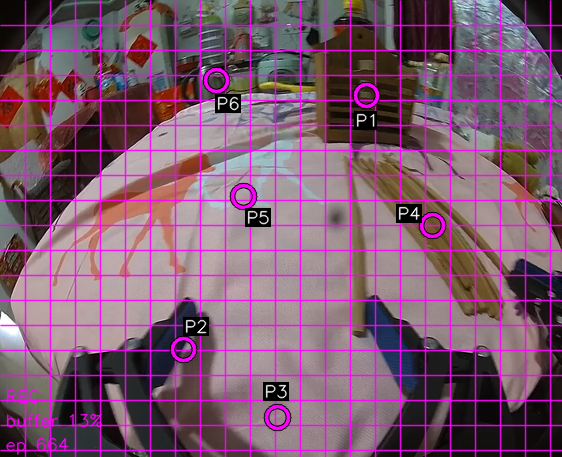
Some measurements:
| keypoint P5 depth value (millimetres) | 194 |
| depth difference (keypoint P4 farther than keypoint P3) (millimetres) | 83 |
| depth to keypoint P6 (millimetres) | 759 |
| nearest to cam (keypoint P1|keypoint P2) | keypoint P2 |
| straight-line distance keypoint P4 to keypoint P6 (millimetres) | 1033 |
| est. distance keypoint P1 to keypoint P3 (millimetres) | 337 |
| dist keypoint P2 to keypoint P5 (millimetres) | 139 |
